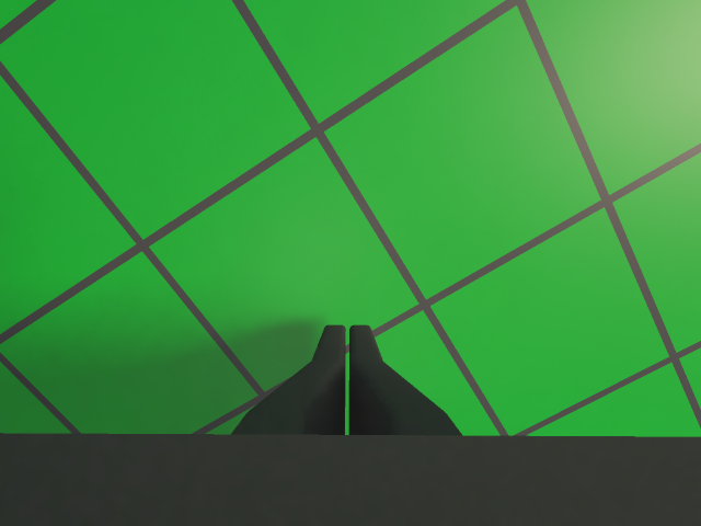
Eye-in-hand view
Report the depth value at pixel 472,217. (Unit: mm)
~111 mm
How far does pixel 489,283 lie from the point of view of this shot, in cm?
~11.7 cm
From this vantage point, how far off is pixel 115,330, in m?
~0.118 m
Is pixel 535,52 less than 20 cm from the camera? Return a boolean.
True
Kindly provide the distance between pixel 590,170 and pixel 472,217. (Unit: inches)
~1.3 in
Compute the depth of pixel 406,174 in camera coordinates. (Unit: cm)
~10.8 cm
